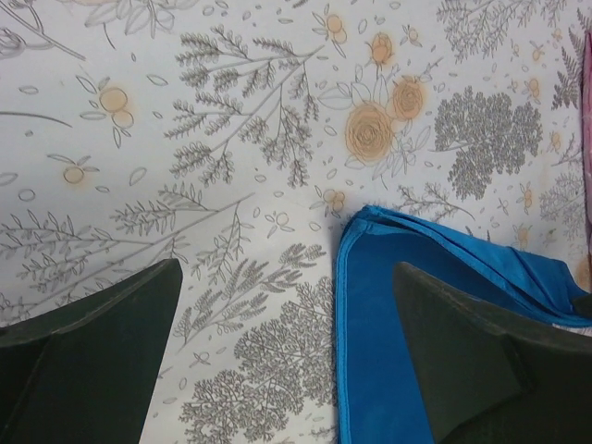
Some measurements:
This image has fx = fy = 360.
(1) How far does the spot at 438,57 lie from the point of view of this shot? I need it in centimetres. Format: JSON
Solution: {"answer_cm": 26.3}
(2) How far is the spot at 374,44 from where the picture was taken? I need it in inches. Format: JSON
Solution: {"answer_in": 9.4}
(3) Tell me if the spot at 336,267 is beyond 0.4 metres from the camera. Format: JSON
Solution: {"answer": false}
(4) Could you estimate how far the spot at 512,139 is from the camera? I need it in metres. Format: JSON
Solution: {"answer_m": 0.309}
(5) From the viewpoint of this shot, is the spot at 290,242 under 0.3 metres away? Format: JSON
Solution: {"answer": true}
